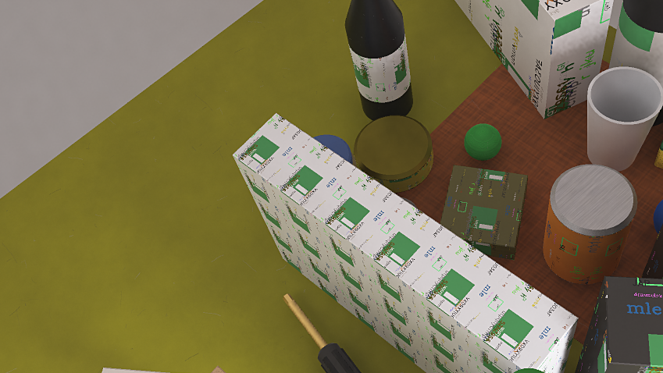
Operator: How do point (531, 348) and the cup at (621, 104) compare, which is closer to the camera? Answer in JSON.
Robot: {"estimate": "point (531, 348)"}
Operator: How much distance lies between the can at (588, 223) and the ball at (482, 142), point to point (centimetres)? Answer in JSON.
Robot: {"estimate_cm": 17.9}
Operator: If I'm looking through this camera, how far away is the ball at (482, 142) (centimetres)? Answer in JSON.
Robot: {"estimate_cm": 83.7}
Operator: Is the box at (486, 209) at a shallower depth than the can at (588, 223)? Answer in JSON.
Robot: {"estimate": false}
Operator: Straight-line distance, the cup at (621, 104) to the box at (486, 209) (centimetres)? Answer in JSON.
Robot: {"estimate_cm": 17.8}
